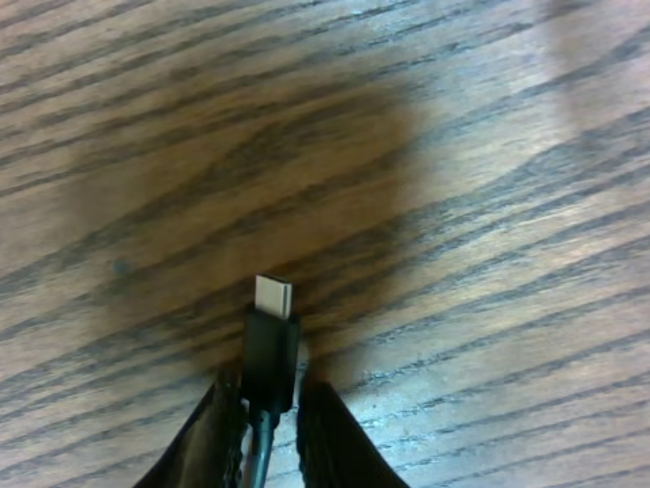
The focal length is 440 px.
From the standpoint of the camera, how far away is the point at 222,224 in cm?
8.5

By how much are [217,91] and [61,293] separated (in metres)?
0.054

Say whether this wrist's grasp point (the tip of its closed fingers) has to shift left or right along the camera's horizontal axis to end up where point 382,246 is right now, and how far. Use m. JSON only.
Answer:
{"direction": "right", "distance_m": 0.020}

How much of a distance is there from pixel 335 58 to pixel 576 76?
42mm

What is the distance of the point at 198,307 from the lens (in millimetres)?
90

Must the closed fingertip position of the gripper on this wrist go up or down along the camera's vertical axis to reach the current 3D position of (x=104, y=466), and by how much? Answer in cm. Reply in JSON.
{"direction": "down", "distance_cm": 1.9}

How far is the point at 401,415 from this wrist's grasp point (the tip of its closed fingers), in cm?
2.7

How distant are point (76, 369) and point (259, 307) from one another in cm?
4.5

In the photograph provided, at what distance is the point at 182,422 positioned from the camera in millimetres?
98

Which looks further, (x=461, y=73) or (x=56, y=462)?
(x=56, y=462)

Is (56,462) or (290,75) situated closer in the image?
(290,75)

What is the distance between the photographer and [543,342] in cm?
9.5

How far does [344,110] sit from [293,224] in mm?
23

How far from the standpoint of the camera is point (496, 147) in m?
0.084

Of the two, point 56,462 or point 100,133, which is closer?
point 100,133

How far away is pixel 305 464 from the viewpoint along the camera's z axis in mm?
96

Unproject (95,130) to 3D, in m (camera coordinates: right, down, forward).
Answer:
(-0.044, -0.021, 0.079)

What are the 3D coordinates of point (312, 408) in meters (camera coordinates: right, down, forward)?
(-0.003, 0.034, 0.090)

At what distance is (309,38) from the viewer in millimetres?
77

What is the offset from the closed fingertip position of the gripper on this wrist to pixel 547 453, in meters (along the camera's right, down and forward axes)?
(0.059, 0.013, 0.009)

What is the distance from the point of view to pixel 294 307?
0.297ft

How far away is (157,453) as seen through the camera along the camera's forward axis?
100 millimetres

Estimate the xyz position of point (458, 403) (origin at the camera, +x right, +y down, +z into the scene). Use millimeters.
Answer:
(29, 35, 99)

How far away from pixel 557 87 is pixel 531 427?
0.071 metres

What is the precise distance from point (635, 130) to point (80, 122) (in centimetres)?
10.2
